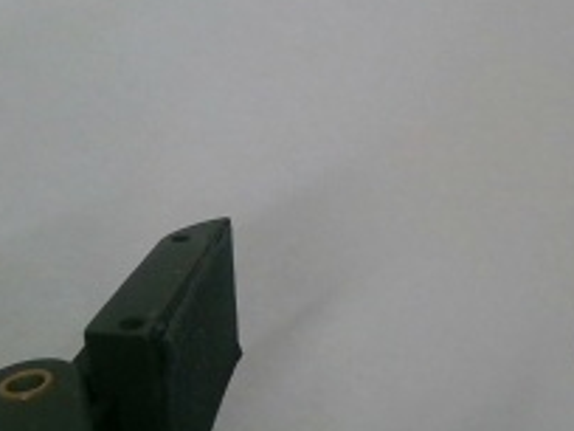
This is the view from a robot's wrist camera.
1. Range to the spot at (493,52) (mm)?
Somewhere near 230 mm.
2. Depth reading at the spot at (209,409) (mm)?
The spot at (209,409) sits about 90 mm away.
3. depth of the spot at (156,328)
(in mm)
Its depth is about 73 mm.
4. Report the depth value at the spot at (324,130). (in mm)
It's about 190 mm away.
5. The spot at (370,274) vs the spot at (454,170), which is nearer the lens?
It looks like the spot at (370,274) is nearer.
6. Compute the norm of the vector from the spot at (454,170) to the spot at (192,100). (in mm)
My estimate is 85 mm.
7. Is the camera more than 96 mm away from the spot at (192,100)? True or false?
true
